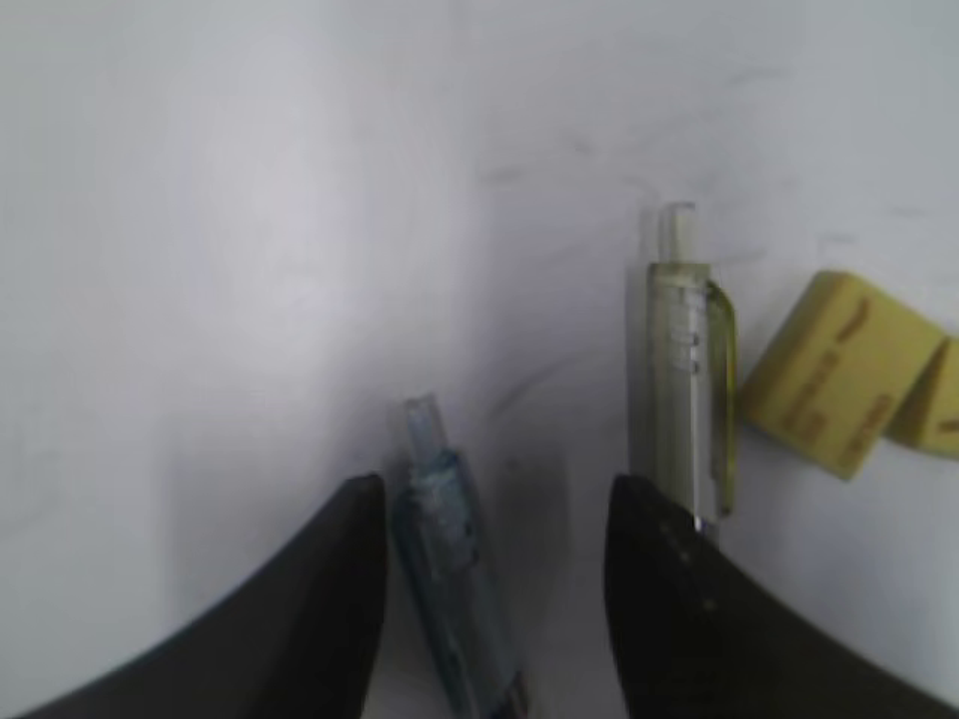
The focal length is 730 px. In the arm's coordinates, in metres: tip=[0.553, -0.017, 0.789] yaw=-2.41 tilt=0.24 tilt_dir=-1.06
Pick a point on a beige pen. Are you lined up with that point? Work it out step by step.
Beige pen: at (682, 390)
Where the gripper would land: (489, 508)
Error right in the picture ≈ 0.034 m
Error up in the picture ≈ 0.023 m
Picture right, in the arm's axes = (cos(yaw), sin(yaw)) = (cos(-2.41), sin(-2.41)) = (-0.744, -0.668)
Picture up, in the arm's axes = (-sin(yaw), cos(yaw)) = (0.668, -0.744)
Move = error right * picture right + error up * picture up = 0.034 * (-0.744, -0.668) + 0.023 * (0.668, -0.744) = (-0.010, -0.040) m
Target = tip + move = (0.553, -0.017) + (-0.010, -0.040) = (0.543, -0.057) m
Length of the move = sqrt((-0.010)^2 + (-0.040)^2) = 0.041 m
Lined up (within 0.02 m)? 0.041 >= 0.02, so no
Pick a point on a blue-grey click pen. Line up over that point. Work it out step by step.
Blue-grey click pen: at (451, 584)
Where the gripper would land: (489, 508)
Error right in the picture ≈ -0.007 m
Error up in the picture ≈ -0.012 m
Picture right, in the arm's axes = (cos(yaw), sin(yaw)) = (cos(-2.41), sin(-2.41)) = (-0.744, -0.668)
Picture up, in the arm's axes = (-sin(yaw), cos(yaw)) = (0.668, -0.744)
Move = error right * picture right + error up * picture up = -0.007 * (-0.744, -0.668) + (-0.012) * (0.668, -0.744) = (-0.003, 0.014) m
Target = tip + move = (0.553, -0.017) + (-0.003, 0.014) = (0.550, -0.003) m
Length of the move = sqrt((-0.003)^2 + 0.014^2) = 0.014 m
Lined up to begin with (within 0.02 m)? 0.014 < 0.02, so yes
